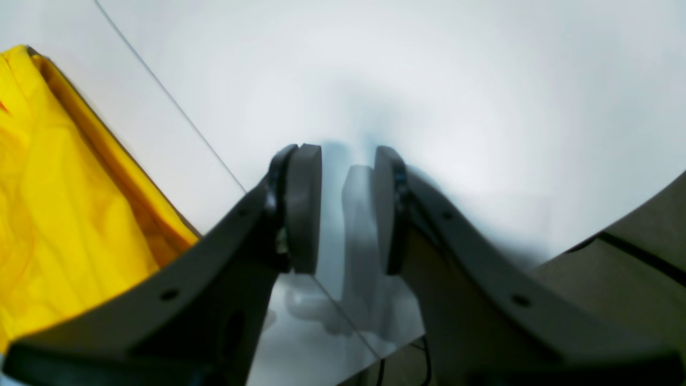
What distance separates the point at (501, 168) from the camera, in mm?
approximately 142 millimetres

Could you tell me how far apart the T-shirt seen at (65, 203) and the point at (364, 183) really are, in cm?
approximately 16.8 centimetres

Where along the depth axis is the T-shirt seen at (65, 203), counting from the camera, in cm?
approximately 16.3 centimetres

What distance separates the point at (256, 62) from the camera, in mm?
approximately 158 millimetres

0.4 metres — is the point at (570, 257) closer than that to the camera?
no

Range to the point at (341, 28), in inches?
approximately 5.8 inches

